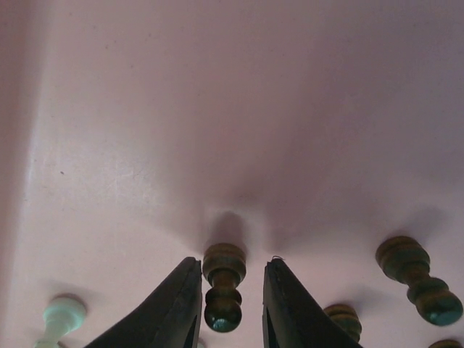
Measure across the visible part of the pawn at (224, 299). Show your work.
True size ≈ 2.9 cm
Edges: (224, 243), (224, 332)
Size in the image = 332 − 243 = 89 px
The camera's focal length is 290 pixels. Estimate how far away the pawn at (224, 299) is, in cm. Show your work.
Distance from the camera = focal length × true size / size in the image = 290 × 2.9 / 89 = 9.4 cm
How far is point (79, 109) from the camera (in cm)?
8.2
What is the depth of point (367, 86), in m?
0.079
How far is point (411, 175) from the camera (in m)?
0.091
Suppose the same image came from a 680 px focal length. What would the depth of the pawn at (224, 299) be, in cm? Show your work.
Distance from the camera = focal length × true size / size in the image = 680 × 2.9 / 89 = 22.2 cm
